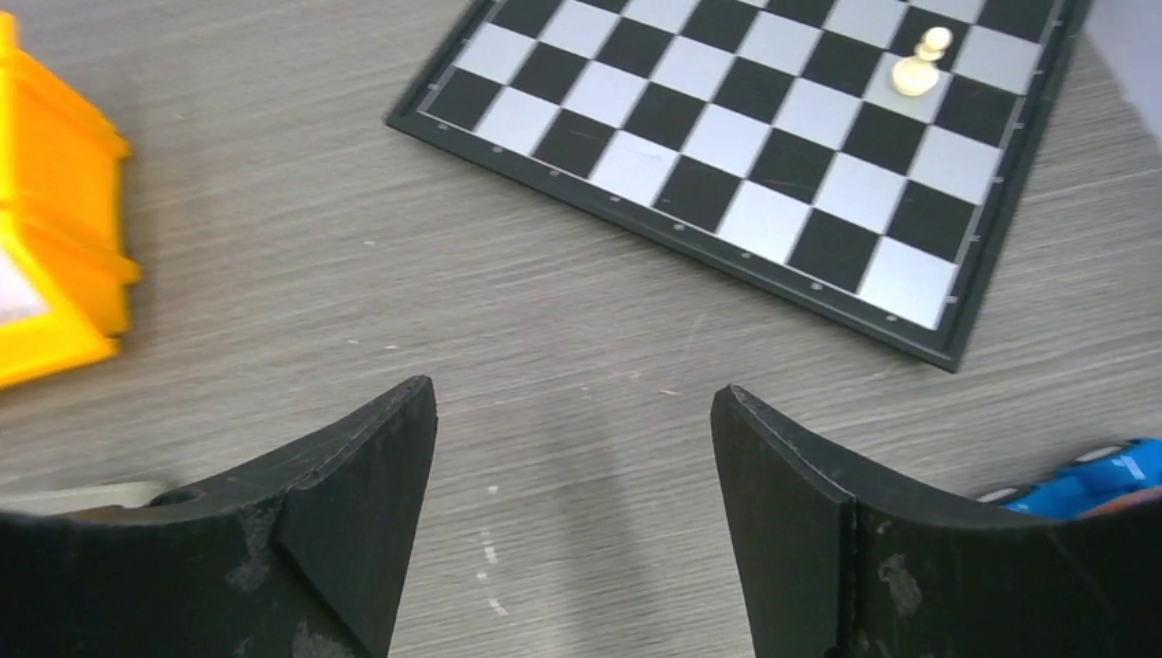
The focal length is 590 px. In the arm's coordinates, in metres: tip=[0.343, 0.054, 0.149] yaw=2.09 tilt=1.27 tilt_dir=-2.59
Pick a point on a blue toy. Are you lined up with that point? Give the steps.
Blue toy: at (1111, 472)
Spot straight below the gripper: (608, 476)
Gap right in the picture ≈ 0.199 m
Gap up in the picture ≈ -0.004 m
Picture right, in the arm's axes = (cos(yaw), sin(yaw)) = (cos(2.09), sin(2.09)) = (-0.496, 0.868)
Picture up, in the arm's axes = (-sin(yaw), cos(yaw)) = (-0.868, -0.496)
Move = gap right * picture right + gap up * picture up = 0.199 * (-0.496, 0.868) + (-0.004) * (-0.868, -0.496) = (-0.095, 0.175) m
New position = tip + move = (0.343, 0.054) + (-0.095, 0.175) = (0.248, 0.229) m
Distance to move = sqrt((-0.095)^2 + 0.175^2) = 0.199 m
Lined up (within 0.02 m)? 0.199 >= 0.02, so no
